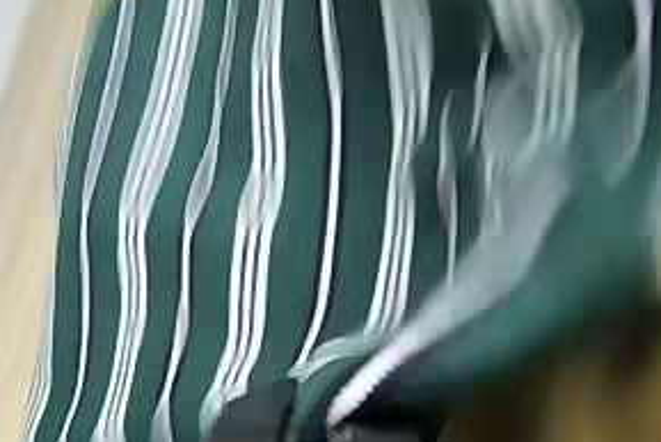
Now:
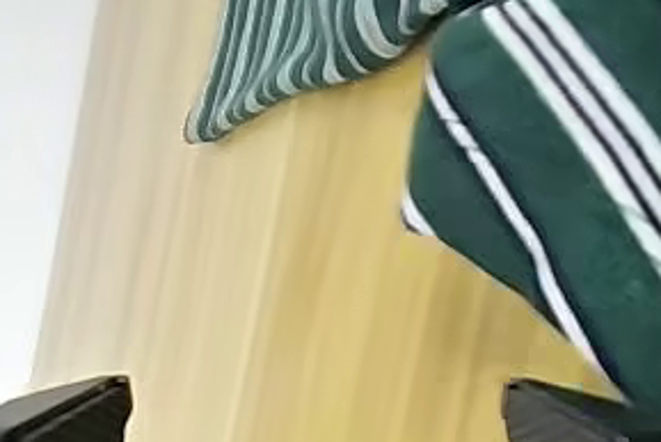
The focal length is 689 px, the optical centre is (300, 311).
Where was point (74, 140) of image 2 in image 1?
out of view
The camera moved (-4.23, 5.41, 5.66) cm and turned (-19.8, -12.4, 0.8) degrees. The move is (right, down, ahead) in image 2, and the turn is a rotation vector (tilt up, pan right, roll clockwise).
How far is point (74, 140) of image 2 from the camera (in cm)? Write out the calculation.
Same point in image 1: out of view, so can't triangulate
Depth by eye ≈ 66.4 cm
